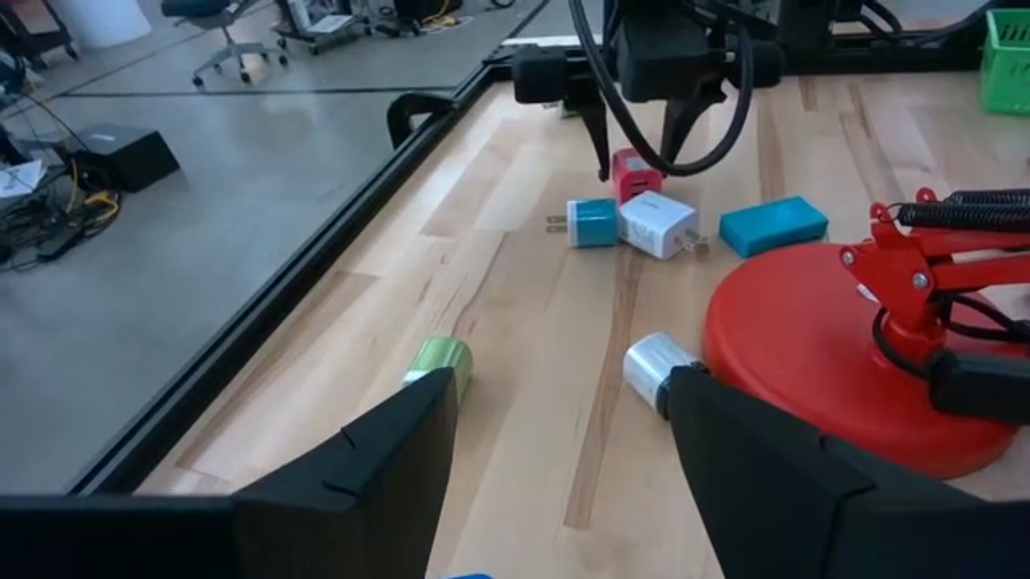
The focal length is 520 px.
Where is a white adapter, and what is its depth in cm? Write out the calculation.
Pixel: (660, 224)
Edge pixels: (621, 206), (697, 244)
Apparent span = √((697 - 621)² + (244 - 206)²) = 85 px
True span ≈ 6.0 cm
Distance from the camera = focal length × true span / apparent span = 520 × 6.0 / 85 = 36.7 cm
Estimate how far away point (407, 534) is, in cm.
7.4
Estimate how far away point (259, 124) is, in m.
3.008
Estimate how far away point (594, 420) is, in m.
0.276
